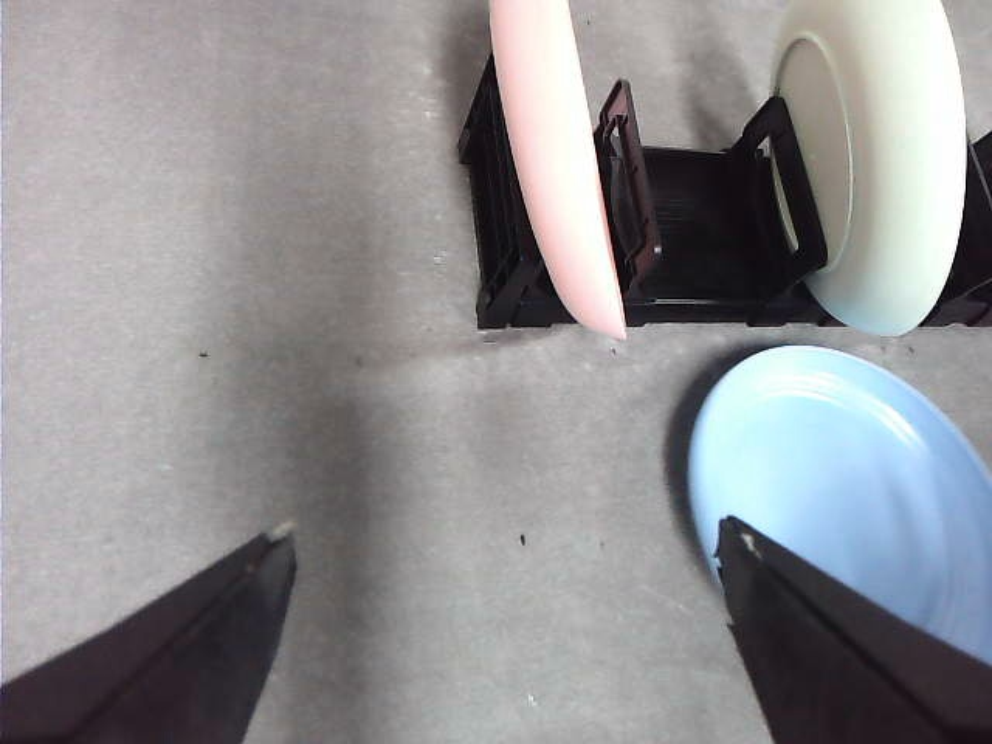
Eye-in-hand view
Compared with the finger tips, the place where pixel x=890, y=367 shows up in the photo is higher.
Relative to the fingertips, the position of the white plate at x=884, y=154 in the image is higher.
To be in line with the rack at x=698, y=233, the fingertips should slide 119 mm to the right.
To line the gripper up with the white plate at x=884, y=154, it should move 155 mm to the right and 53 mm up.
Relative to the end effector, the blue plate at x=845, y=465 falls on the right.
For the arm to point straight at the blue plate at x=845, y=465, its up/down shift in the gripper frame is 127 mm down.
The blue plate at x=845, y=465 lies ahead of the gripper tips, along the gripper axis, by 268 mm.
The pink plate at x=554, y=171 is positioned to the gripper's right.
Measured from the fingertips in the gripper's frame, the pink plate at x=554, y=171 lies 16 mm to the right, 51 mm up and 155 mm forward.
